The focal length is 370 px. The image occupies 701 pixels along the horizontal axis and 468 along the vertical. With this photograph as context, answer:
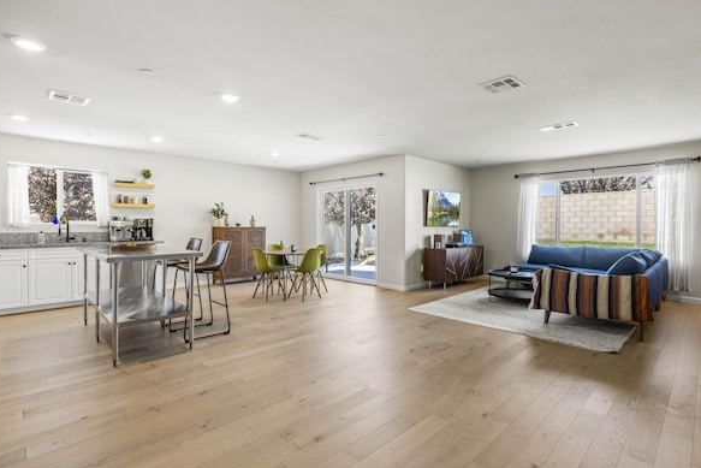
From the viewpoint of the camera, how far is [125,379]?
287 centimetres

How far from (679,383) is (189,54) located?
4521 mm

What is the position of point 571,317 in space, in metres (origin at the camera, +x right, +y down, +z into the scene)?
(2.86, 1.07, 4.80)

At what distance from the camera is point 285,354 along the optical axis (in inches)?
135

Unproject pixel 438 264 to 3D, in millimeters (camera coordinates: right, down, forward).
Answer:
(1618, 551, 6805)

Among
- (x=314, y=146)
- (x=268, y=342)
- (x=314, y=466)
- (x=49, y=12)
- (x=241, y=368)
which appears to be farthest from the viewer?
(x=314, y=146)

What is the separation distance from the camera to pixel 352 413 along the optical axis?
7.80ft

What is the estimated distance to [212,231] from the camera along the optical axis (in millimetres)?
7372

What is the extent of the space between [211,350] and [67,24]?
278 centimetres

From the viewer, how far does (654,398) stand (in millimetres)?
2610

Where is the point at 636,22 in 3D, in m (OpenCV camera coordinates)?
(1.79, -1.33, 2.29)

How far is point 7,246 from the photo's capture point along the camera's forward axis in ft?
15.7

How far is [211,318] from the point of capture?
4.54 m

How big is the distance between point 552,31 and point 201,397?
344cm

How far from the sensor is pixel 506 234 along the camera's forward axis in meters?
7.90

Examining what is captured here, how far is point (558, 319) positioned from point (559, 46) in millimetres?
3393

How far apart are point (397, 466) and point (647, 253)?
526 cm

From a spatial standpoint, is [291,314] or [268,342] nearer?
[268,342]

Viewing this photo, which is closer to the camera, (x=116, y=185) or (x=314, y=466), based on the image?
(x=314, y=466)

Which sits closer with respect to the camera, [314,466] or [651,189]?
[314,466]

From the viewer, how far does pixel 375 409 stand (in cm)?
243

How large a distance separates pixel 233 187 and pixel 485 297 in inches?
210

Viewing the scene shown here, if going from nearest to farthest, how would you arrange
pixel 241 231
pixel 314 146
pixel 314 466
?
1. pixel 314 466
2. pixel 314 146
3. pixel 241 231
